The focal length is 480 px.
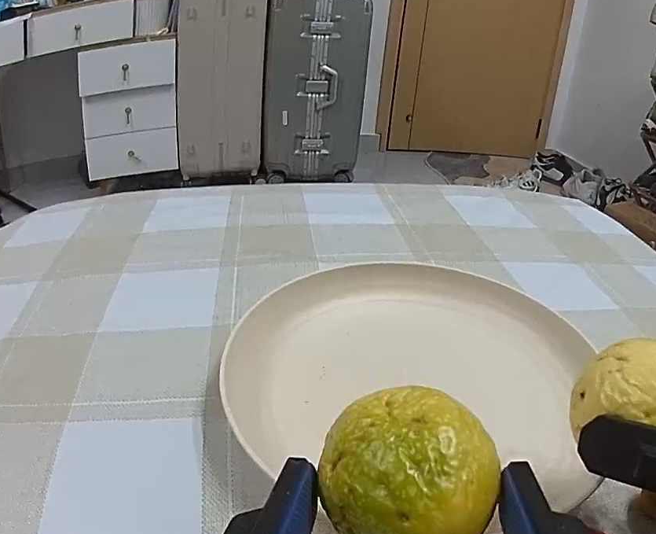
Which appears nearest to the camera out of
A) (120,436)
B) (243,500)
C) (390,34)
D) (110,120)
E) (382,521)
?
(382,521)

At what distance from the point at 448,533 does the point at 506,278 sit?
0.288 meters

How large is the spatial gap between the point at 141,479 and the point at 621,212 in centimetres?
156.7

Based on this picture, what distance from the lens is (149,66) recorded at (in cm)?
143.9

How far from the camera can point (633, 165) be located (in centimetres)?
180.2

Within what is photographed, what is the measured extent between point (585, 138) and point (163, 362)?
2.409 m

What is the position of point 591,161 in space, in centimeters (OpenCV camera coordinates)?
(125.5, -56.3, 208.3)

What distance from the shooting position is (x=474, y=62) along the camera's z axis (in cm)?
211.7

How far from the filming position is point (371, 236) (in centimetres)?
40.5

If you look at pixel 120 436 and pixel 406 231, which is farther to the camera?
pixel 406 231

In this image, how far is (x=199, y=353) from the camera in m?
0.264

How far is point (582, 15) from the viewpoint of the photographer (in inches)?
79.31

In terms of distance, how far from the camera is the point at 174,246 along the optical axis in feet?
1.239

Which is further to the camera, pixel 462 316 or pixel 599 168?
pixel 599 168

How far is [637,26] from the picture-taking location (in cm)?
166.3

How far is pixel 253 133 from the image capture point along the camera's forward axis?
64.86 inches

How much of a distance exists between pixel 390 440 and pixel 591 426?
0.067 m

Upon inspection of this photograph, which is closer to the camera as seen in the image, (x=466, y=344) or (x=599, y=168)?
(x=466, y=344)

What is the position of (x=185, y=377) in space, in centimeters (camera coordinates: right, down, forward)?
(-7.7, 5.6, 24.6)

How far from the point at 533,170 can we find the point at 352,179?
92.1 centimetres

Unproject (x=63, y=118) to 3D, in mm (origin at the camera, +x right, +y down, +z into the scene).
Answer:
(-1160, -676, 1805)

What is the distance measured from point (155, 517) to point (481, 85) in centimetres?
238.9

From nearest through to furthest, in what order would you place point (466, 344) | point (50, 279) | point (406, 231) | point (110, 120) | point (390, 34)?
point (466, 344), point (50, 279), point (406, 231), point (110, 120), point (390, 34)
